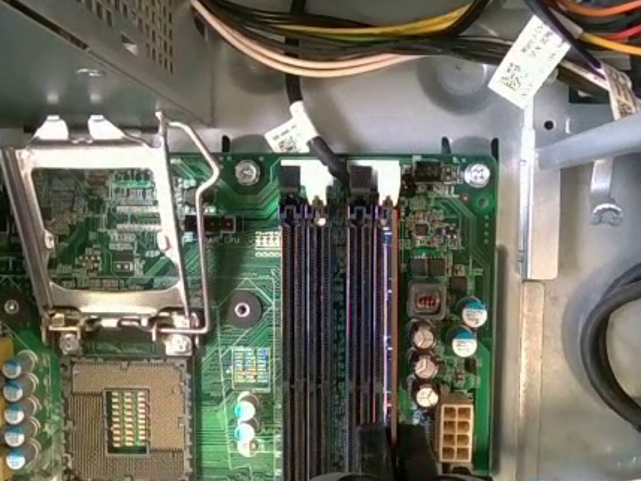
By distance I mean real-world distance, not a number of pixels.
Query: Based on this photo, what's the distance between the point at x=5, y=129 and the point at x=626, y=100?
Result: 189 mm
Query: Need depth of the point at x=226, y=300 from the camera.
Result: 191 mm
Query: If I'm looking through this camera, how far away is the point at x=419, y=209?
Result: 186 mm
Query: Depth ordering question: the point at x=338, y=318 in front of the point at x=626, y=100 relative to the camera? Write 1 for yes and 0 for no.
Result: 0
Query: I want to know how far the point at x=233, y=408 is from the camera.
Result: 192 mm
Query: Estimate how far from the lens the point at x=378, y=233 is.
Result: 174 mm
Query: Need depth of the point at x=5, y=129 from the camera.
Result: 199 mm
